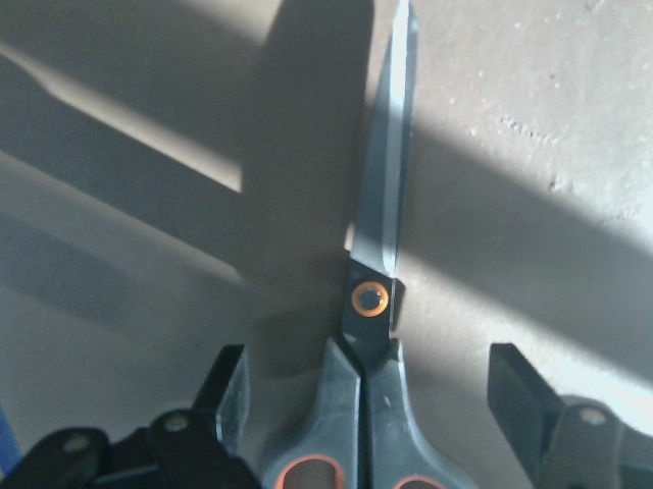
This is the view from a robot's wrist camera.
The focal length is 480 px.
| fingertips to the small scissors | 2 centimetres. |
